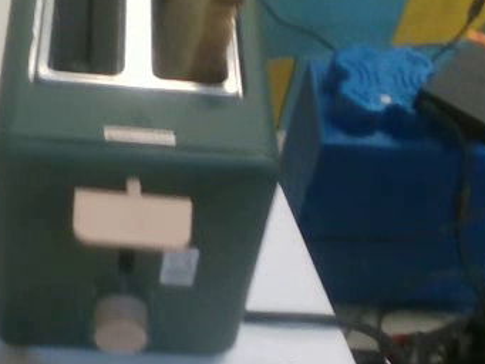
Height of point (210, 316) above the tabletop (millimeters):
43
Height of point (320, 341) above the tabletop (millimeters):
0
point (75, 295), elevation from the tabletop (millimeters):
56
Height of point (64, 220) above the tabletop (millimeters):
114
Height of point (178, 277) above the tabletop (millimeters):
76
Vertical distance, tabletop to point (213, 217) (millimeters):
122
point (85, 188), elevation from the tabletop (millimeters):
135
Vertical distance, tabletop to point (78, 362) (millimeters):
0
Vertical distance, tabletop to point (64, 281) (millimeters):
68
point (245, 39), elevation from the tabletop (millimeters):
159
